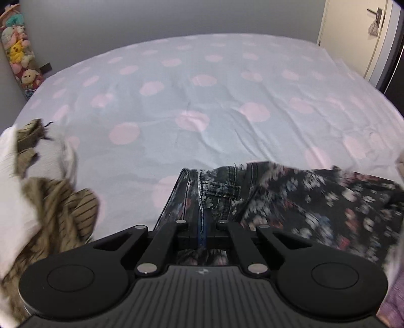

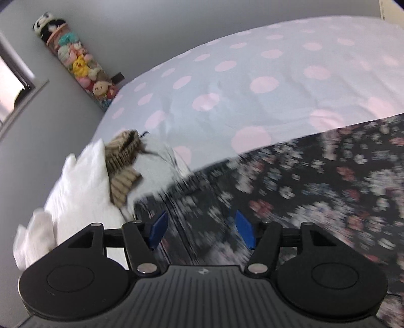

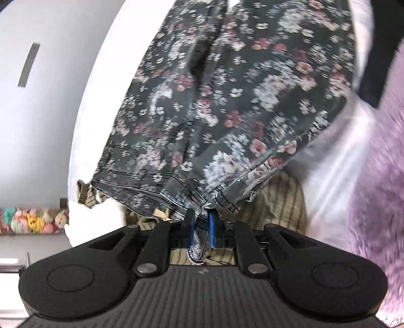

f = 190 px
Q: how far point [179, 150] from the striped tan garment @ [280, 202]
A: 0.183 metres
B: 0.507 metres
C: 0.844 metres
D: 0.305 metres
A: A: 0.183 metres
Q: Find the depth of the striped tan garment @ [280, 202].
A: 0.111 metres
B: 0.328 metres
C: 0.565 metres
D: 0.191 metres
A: D: 0.191 metres
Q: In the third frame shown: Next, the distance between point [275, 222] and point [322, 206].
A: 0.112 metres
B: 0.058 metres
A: B: 0.058 metres
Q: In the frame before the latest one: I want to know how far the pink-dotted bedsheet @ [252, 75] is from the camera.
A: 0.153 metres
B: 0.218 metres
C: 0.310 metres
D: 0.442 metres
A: D: 0.442 metres
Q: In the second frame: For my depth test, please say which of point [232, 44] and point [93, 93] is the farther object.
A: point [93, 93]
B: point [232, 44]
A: A: point [93, 93]
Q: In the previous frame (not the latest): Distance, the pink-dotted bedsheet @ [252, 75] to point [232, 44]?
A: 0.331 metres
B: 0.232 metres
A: A: 0.331 metres
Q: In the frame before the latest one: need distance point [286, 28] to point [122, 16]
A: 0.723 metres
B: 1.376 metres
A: B: 1.376 metres
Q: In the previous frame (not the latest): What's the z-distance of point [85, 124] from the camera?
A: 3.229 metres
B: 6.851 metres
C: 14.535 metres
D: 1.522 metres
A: D: 1.522 metres
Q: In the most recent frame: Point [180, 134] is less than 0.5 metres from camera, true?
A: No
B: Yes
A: B: Yes
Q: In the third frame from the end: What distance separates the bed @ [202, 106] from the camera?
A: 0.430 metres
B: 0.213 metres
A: A: 0.430 metres
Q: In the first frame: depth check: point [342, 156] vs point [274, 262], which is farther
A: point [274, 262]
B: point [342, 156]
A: B: point [342, 156]
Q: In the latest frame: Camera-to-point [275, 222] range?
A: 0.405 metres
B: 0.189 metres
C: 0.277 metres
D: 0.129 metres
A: B: 0.189 metres
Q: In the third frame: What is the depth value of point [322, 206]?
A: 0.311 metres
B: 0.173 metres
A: B: 0.173 metres
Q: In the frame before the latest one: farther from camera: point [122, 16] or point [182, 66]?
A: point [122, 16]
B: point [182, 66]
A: A: point [122, 16]
